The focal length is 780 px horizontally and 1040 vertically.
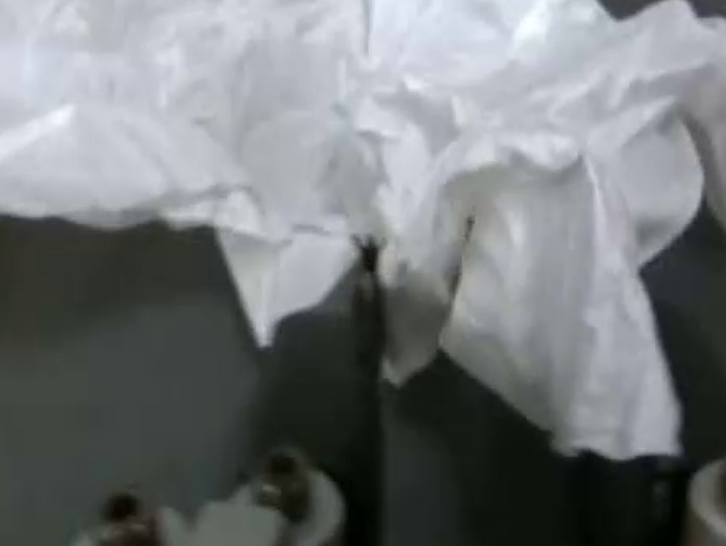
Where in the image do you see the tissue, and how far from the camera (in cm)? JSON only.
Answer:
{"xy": [430, 137], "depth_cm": 11.7}

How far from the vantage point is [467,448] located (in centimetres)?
11.4

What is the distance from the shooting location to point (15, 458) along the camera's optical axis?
0.117 meters

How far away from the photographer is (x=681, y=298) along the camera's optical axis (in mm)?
125

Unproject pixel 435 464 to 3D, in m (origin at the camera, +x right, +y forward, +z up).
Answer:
(0.010, 0.113, -0.021)

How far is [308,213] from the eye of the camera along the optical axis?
120mm

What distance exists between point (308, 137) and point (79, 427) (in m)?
0.047

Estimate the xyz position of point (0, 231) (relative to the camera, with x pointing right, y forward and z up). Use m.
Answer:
(-0.064, 0.142, 0.005)

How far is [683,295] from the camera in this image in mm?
126

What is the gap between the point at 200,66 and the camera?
0.118 metres

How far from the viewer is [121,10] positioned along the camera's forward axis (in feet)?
0.398

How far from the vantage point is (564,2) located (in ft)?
0.407
